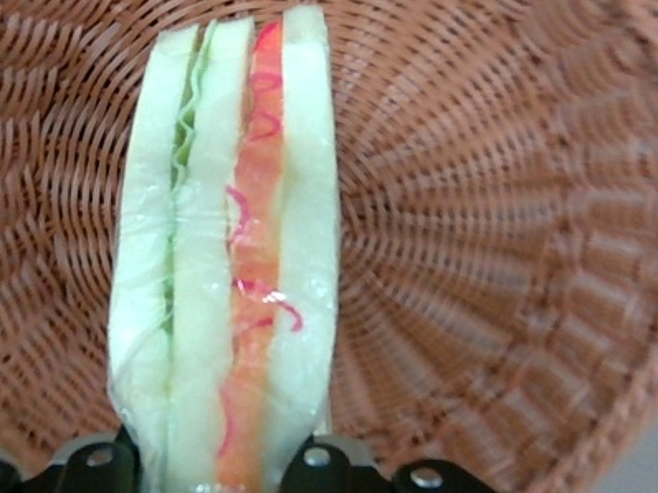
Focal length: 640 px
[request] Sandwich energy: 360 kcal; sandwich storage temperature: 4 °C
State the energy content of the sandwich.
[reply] The sandwich's energy content is 360 kcal.
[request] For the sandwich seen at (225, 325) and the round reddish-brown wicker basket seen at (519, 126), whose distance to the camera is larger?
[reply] round reddish-brown wicker basket
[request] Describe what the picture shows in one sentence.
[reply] A gripper's black fingers are at the bottom edge by a plastic-wrapped sandwich with green and orange-red fillings, with a brown woven basket behind it.
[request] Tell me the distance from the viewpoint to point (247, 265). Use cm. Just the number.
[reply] 13.7
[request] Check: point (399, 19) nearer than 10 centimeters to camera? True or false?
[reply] False
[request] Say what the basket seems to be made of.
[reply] It seems to be made of woven wicker.
